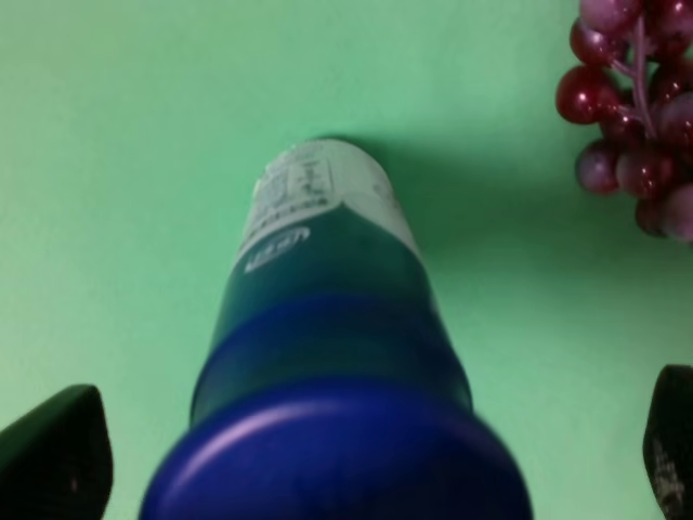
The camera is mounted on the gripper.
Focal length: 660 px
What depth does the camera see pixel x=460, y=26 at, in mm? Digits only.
231
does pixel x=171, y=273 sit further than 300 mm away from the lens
No.
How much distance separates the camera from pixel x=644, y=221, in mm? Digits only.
234
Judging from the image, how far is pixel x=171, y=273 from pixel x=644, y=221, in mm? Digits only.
175
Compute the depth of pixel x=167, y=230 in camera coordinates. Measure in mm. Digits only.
250
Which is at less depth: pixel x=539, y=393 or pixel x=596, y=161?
pixel x=596, y=161
